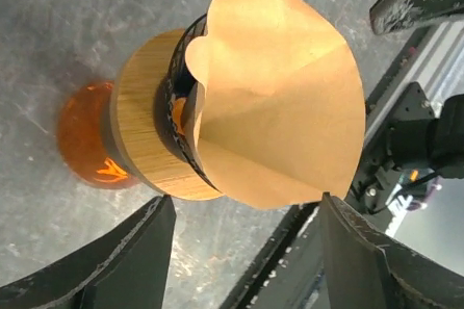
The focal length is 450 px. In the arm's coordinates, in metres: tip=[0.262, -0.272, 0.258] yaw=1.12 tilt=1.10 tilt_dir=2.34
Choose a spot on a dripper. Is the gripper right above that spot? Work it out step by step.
Dripper: pixel (137, 124)
Where the gripper would land: (64, 200)
Offset right in the picture ≈ 0.001 m
Offset up in the picture ≈ 0.041 m
Picture right, in the arm's axes = (cos(yaw), sin(yaw)) = (cos(1.12), sin(1.12)) = (0.436, 0.900)
Picture up, in the arm's axes = (-sin(yaw), cos(yaw)) = (-0.900, 0.436)
Move = offset right × picture right + offset up × picture up = 0.001 × (0.436, 0.900) + 0.041 × (-0.900, 0.436) = (-0.036, 0.019) m
Goal = tip + move = (0.262, -0.272) + (-0.036, 0.019) = (0.226, -0.253) m
Length of the move = √((-0.036)² + 0.019²) = 0.041 m
Lined up (within 0.02 m)? 0.041 ≥ 0.02, so no
